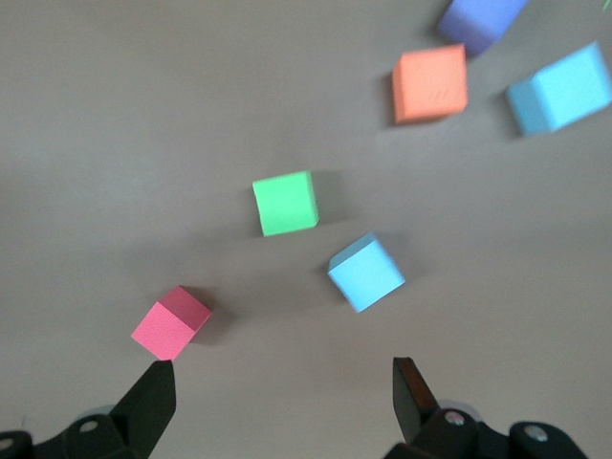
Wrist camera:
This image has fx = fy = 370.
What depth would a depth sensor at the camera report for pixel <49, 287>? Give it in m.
0.509
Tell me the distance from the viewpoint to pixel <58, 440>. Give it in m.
0.101
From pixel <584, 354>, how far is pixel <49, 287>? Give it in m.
0.714
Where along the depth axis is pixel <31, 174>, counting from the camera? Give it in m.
0.485
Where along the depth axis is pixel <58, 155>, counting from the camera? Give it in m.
0.477
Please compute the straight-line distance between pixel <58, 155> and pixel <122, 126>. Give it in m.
0.098
